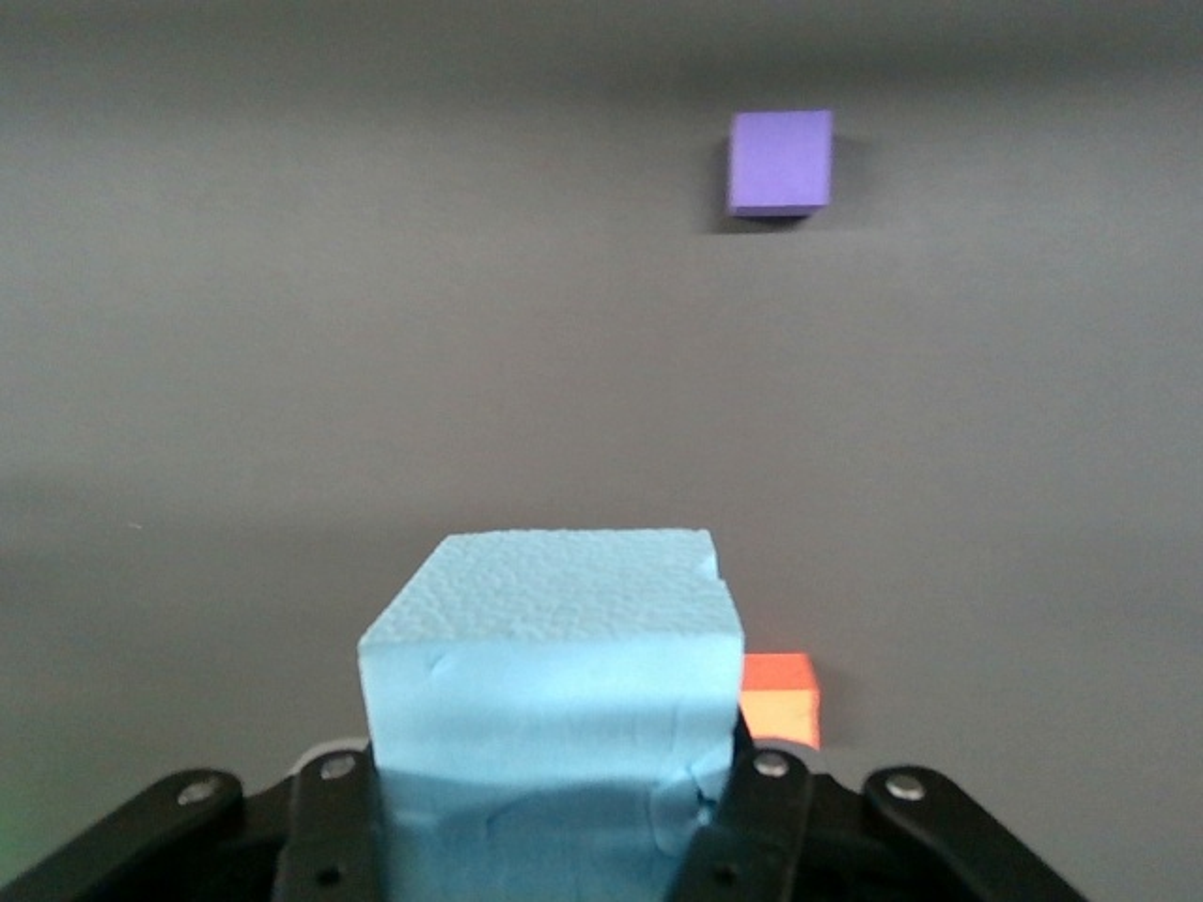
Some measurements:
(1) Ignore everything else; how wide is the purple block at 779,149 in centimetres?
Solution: 6.4cm
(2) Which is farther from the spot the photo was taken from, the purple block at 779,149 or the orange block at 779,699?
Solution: the orange block
